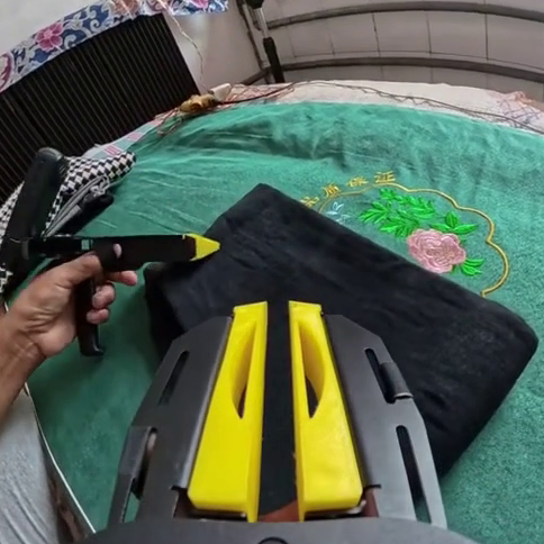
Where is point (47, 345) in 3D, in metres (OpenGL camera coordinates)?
(-0.216, -0.064, -0.255)

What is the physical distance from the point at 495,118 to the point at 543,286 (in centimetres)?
40.9

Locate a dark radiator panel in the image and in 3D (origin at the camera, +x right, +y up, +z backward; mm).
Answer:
(44, 115), at (-768, 555, -860)

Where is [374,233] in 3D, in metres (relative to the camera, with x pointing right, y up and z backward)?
(0.116, 0.046, -0.349)

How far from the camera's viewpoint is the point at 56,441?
0.276 m

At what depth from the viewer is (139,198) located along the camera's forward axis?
625 millimetres

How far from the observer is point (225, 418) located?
0.072 m

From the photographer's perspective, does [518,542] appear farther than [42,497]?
No

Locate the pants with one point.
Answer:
(392, 318)

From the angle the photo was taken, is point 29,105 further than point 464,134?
Yes

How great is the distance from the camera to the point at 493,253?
274 millimetres

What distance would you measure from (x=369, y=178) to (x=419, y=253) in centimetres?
16.2

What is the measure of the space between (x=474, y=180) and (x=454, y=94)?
0.363 m

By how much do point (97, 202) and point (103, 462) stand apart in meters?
0.574

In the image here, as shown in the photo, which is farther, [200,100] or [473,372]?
[200,100]

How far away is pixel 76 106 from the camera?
0.931m

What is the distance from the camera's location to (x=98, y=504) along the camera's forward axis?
221mm

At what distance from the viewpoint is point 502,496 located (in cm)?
14.2

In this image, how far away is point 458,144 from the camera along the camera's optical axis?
0.402 metres
